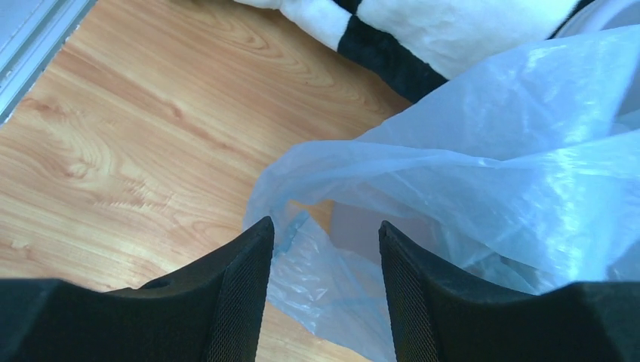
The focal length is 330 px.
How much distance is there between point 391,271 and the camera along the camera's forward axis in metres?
0.121

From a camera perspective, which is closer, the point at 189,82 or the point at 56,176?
the point at 56,176

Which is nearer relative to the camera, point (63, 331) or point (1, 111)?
point (63, 331)

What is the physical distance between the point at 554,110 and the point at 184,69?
33.0cm

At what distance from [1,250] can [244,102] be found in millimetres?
244

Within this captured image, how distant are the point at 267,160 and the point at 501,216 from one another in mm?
272

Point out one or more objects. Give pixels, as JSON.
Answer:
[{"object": "bag", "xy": [469, 167]}]

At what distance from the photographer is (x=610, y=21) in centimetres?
12.4

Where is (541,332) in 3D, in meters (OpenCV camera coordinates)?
(0.029, 0.020, 0.043)

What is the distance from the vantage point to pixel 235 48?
350mm

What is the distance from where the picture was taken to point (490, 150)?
0.109 metres

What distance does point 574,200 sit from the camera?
97mm

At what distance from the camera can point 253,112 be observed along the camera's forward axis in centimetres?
34.9

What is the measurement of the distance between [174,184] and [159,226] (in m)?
0.042

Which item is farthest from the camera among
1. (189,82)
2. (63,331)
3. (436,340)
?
(189,82)

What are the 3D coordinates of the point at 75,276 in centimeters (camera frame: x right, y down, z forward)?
(-21.9, 8.1, 28.2)

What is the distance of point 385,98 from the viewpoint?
40.4cm

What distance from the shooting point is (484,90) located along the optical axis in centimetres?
10.8
